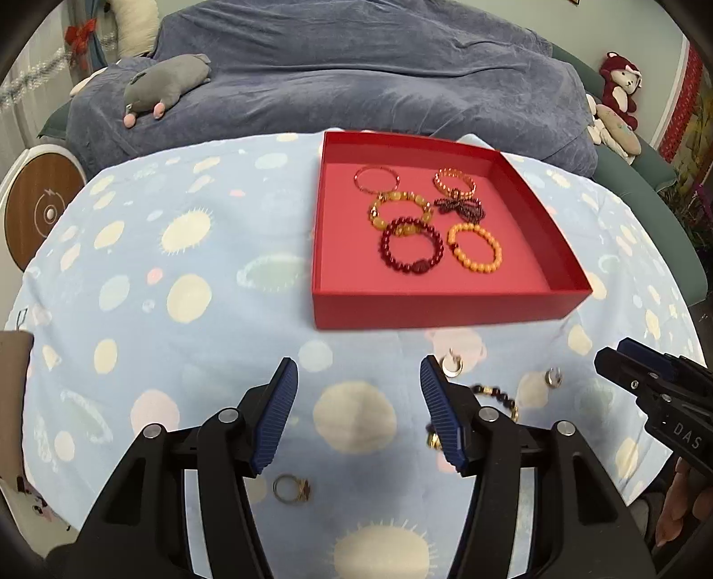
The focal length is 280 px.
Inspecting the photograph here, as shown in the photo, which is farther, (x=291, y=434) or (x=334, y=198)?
(x=334, y=198)

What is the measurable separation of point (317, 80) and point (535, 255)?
0.891 m

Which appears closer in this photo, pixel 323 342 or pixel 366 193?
pixel 323 342

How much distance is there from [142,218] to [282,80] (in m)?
0.849

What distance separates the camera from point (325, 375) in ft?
0.595

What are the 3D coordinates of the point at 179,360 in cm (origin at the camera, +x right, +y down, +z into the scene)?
(-13.6, 5.5, 17.5)

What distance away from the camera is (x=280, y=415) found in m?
0.092

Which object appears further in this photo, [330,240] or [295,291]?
[330,240]

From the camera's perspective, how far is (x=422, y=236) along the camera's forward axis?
0.873 ft

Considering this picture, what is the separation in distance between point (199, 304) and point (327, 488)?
0.171 m

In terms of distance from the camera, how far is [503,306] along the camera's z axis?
18.3 centimetres

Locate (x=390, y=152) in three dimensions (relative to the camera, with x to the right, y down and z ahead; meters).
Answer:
(0.043, -0.175, 0.322)

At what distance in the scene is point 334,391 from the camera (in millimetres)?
176

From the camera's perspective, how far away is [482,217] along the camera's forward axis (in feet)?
0.953

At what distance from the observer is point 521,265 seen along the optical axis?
10.05 inches

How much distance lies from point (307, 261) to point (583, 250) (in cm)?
36.8

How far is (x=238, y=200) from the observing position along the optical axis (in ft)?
0.922
